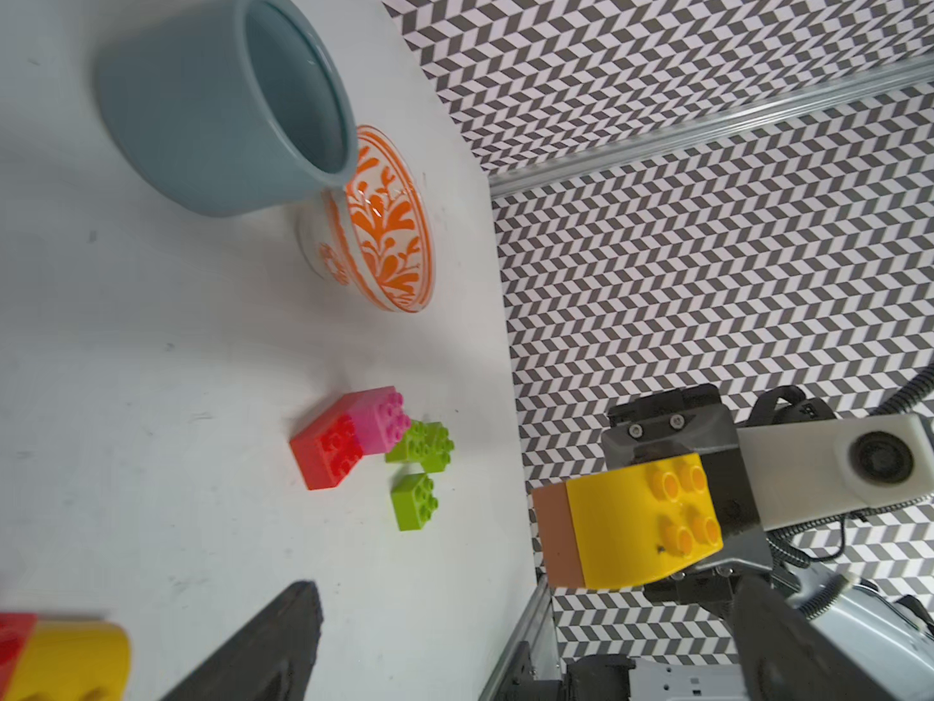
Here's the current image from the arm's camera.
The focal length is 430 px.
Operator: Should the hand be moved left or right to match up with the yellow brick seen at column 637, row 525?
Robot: right
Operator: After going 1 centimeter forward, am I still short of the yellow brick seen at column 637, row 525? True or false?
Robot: True
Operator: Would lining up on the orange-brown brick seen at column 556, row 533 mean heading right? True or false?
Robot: True
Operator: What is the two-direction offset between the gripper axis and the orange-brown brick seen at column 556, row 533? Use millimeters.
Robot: 17 right / 31 down
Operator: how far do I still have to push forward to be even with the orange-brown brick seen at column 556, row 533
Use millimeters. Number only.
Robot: 41
